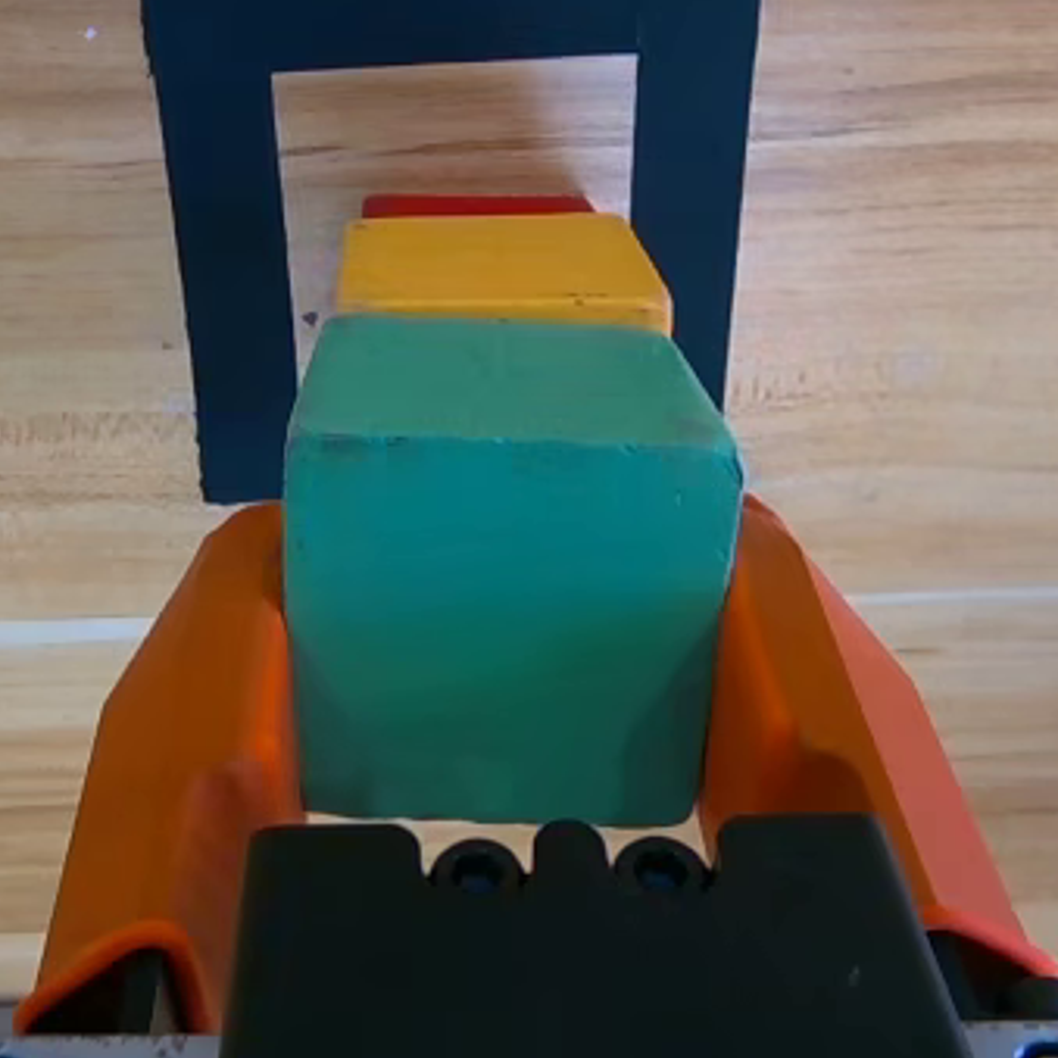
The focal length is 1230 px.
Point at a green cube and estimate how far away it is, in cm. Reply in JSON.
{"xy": [500, 603], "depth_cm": 11.3}
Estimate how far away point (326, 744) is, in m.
0.119
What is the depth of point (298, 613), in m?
0.114
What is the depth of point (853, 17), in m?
0.205
